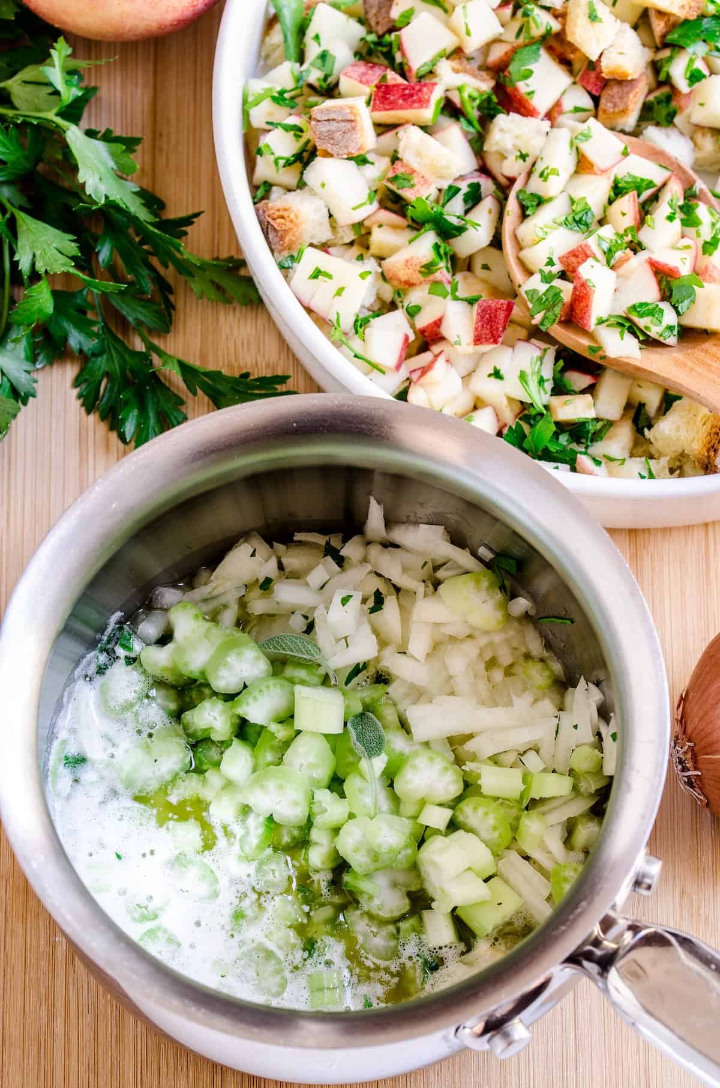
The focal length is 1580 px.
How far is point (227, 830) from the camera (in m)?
0.404
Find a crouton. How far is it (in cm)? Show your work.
Location: (294, 222)
Endpoints: (260, 225), (329, 218)
Size in pixels = sqrt((329 - 260)^2 + (225 - 218)^2) = 69 px
Actual size ≈ 2.0 cm
Depth = focal length * actual size / size in pixels = 1580 * 2.0 / 69 = 45.8 cm
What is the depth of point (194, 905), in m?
0.398
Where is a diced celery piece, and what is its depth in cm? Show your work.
Location: (377, 843)
Endpoints: (336, 842), (414, 843)
Size in pixels = sqrt((414 - 336)^2 + (843 - 842)^2) = 78 px
Actual size ≈ 1.9 cm
Depth = focal length * actual size / size in pixels = 1580 * 1.9 / 78 = 38.5 cm
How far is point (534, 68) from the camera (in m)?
0.466
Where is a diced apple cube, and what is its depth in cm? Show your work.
Location: (330, 286)
Endpoints: (299, 261), (358, 310)
Size in pixels = sqrt((358 - 299)^2 + (310 - 261)^2) = 77 px
Actual size ≈ 2.2 cm
Depth = focal length * actual size / size in pixels = 1580 * 2.2 / 77 = 45.1 cm
